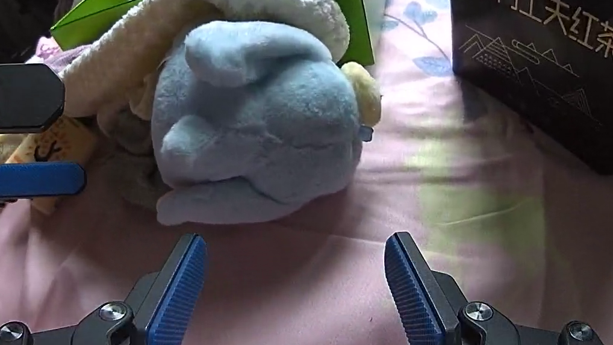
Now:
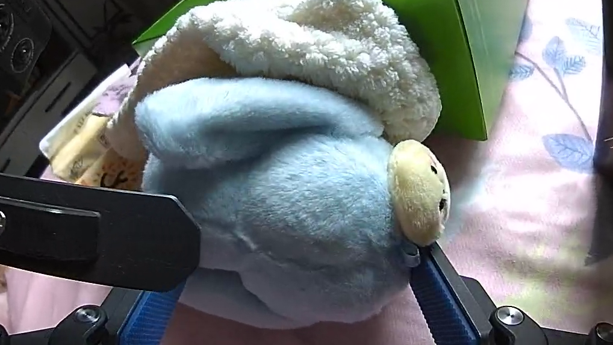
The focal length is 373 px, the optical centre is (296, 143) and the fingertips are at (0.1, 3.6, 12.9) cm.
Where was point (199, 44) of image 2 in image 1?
[181, 0]
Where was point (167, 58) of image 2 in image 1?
[144, 18]
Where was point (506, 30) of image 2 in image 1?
out of view
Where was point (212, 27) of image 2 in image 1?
out of view
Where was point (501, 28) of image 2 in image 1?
out of view
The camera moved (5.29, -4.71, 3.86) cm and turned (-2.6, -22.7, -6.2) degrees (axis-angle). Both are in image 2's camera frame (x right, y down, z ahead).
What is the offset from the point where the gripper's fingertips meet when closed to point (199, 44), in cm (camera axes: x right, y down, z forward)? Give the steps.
Match in image 1: (181, 0)
Lens distortion: noticeable, but triangulation still works here
Corrected for the turn = (181, 0) rotated by (2.6, 22.7, 6.2) degrees = (348, -18)
Disparity in x = 348 - 199 = 149 px
Pixels from centre = 348 - 296 = 52 px
Depth = (focal length * move right - pixels from centre * move ahead) / disparity = (373 * 5.29 - 52 * 3.86) / 149 = (1973.17 - 200.72) / 149 = 1772.45 / 149 = 11.9 cm
Right of the camera: about -3.3 cm
Down from the camera: about -3.3 cm
Offset = (right, down, depth) - fingertips = (-3.3, -3.3, 11.9) - (0.1, 3.6, 12.9) = (-3.4, -6.9, -1.0) cm
If I closed now, would that point be between the fingertips? no
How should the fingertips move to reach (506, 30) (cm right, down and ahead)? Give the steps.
Match in image 1: out of view, so can't triangulate
Depth: about 15.2 cm
Right of the camera: about 10.0 cm
Down from the camera: about -5.4 cm
Offset = (right, down, depth) - fingertips = (10.0, -5.4, 15.2) - (0.1, 3.6, 12.9) = (9.9, -9.0, 2.3) cm
If I closed now, would that point be between the fingertips? no
